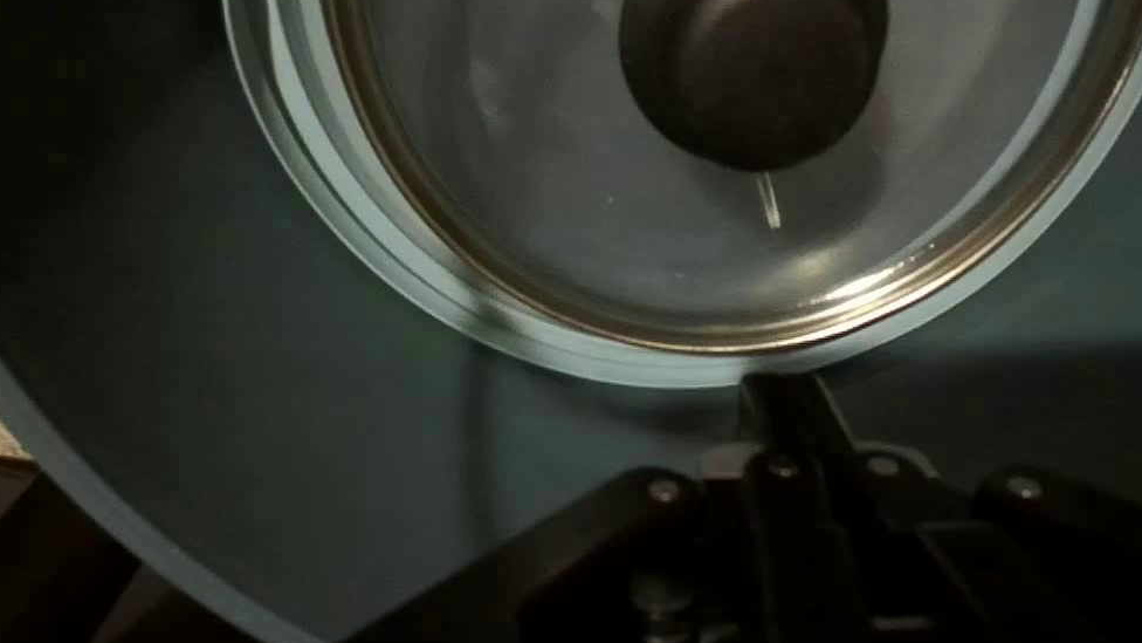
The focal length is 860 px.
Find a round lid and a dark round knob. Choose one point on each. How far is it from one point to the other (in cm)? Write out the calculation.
Round lid: at (719, 129), depth: about 17.4 cm
Dark round knob: at (755, 6), depth: about 16.1 cm
Difference across the image: about 2.1 cm
Depth difference = 17.4 - 16.1 = 1.3 cm
Distance = sqrt(difference across the image^2 + depth difference^2) = sqrt(2.1^2 + 1.3^2) = 2.5 cm
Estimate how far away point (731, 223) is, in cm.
23.5
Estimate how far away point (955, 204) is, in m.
0.232
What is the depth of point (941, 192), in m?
0.231
